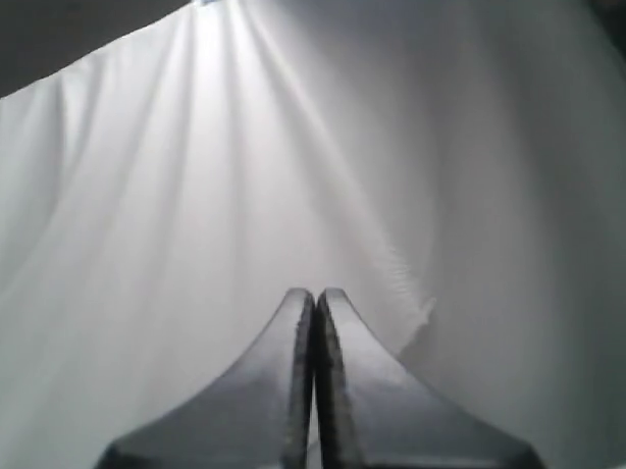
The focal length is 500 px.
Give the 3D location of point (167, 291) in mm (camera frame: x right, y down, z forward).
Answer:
(-270, 105, 939)

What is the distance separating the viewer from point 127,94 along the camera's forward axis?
3.262 feet

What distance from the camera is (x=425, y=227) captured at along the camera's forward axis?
35.53 inches

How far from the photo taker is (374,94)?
939mm

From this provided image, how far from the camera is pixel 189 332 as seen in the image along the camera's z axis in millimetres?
930

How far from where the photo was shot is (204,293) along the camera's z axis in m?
0.93

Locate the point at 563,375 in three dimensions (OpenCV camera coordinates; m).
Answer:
(0.421, 0.237, 0.870)

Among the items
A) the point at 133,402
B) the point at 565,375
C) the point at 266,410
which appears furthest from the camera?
the point at 133,402

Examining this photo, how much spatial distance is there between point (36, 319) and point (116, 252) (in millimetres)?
192

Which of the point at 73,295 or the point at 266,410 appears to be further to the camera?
the point at 73,295

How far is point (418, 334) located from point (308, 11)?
0.66m

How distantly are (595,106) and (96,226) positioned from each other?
3.073 feet

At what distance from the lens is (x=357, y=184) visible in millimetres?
924

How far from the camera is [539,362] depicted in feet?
2.87

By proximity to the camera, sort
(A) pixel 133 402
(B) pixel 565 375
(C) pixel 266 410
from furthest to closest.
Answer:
(A) pixel 133 402
(B) pixel 565 375
(C) pixel 266 410

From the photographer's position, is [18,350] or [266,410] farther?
[18,350]

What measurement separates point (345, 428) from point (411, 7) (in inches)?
40.54

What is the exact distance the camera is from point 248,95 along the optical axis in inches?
38.01

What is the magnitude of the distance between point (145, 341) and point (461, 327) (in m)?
0.57

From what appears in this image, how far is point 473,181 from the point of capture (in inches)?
35.39

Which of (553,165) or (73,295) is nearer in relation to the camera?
(553,165)

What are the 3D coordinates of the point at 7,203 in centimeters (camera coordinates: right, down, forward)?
(-58.8, -6.0, 97.1)

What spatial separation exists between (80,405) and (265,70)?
0.71 metres
